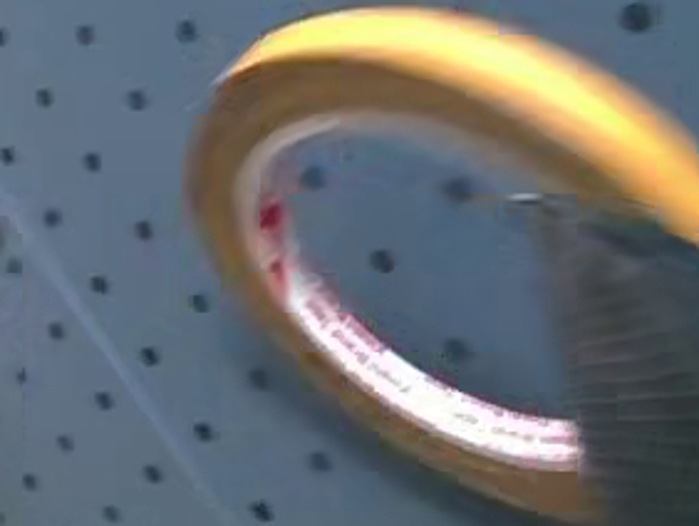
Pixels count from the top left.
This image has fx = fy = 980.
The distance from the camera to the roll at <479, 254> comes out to 209 mm.
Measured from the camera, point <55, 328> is 273 mm away.
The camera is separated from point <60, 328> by 272 mm.
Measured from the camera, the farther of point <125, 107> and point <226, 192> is point <125, 107>.
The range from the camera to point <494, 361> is 214 mm.
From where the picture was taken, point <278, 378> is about 242 mm away.
